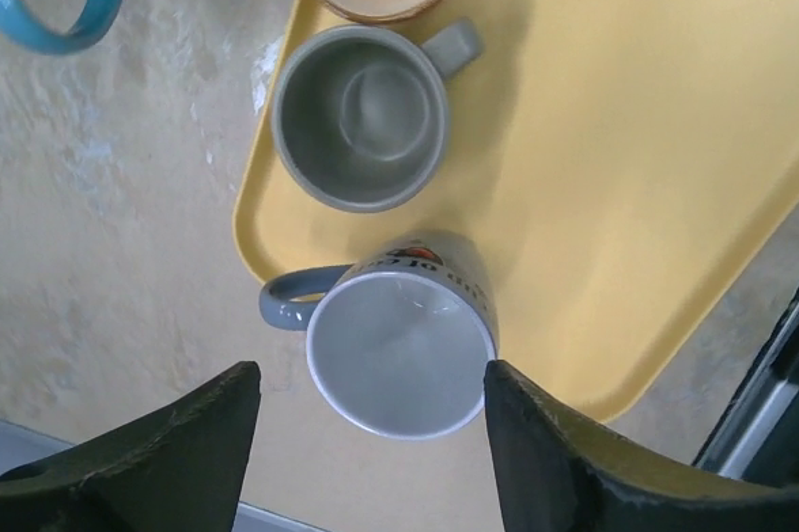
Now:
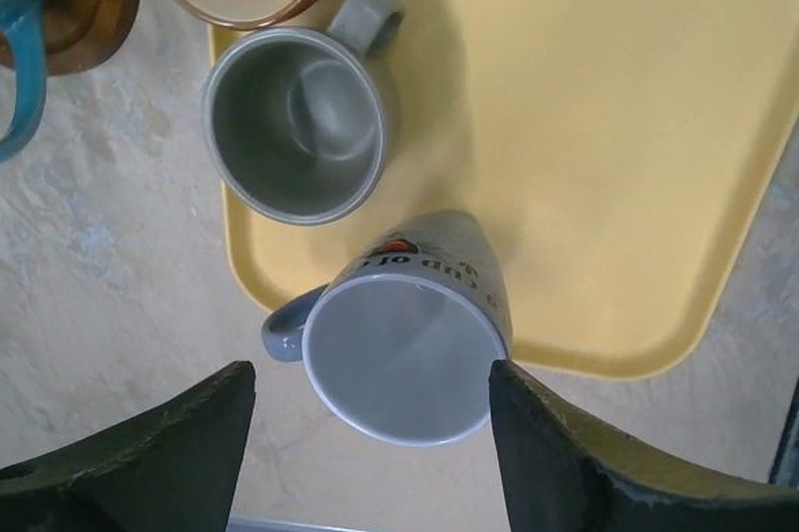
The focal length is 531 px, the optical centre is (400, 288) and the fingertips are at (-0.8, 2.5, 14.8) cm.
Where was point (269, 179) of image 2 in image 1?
[311, 154]
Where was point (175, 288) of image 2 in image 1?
[161, 226]
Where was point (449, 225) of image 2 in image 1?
[455, 247]
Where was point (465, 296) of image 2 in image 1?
[478, 314]
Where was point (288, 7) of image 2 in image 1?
[398, 15]
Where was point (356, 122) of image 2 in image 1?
[401, 130]
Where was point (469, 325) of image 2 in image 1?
[471, 339]
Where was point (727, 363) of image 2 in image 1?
[644, 432]
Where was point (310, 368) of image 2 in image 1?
[311, 344]
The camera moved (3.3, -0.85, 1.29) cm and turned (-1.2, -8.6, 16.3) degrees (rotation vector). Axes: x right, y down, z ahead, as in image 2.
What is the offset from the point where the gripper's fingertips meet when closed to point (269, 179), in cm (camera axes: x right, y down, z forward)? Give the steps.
In image 1: (311, 154)
Lens distortion: small
With the camera's turn undone = (311, 154) rotated by (1.2, 8.6, -16.3) degrees = (355, 164)
Disparity in x = 355 − 269 = 86 px
Pixels from centre = 355 − 400 = -45 px
Depth = (focal length × move right − pixels from centre × move ahead) ÷ disparity = (531 × 3.3 − (-45) × 1.29) ÷ 86 = (1752.3 − (-58.05)) ÷ 86 = 1810.35 ÷ 86 = 21.1 cm
Right of the camera = (x − centre x) × depth ÷ focal length = (269 − 400) × 21.1 ÷ 531 = -5.2 cm
Down from the camera = (y − centre y) × depth ÷ focal length = (179 − 288) × 21.1 ÷ 531 = -4.3 cm
Offset = (right, down, depth) − fingertips = (-5.2, -4.3, 21.1) − (-0.8, 2.5, 14.8) = (-4.4, -6.8, 6.3) cm
Would closing now pinch that exact spot? no
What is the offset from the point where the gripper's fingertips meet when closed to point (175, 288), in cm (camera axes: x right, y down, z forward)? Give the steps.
In image 1: (161, 226)
Lens distortion: small
With the camera's turn undone = (161, 226) rotated by (1.2, 8.6, -16.3) degrees = (242, 274)
Disparity in x = 242 − 175 = 67 px
Pixels from centre = 242 − 400 = -158 px
Depth = (focal length × move right − pixels from centre × move ahead) ÷ disparity = (531 × 3.3 − (-158) × 1.29) ÷ 67 = (1752.3 − (-203.82)) ÷ 67 = 1956.12 ÷ 67 = 29.2 cm
Right of the camera = (x − centre x) × depth ÷ focal length = (175 − 400) × 29.2 ÷ 531 = -12.4 cm
Down from the camera = (y − centre y) × depth ÷ focal length = (288 − 288) × 29.2 ÷ 531 = 0.0 cm
Offset = (right, down, depth) − fingertips = (-12.4, 0.0, 29.2) − (-0.8, 2.5, 14.8) = (-11.6, -2.5, 14.4) cm
Would closing now pinch that exact spot? no
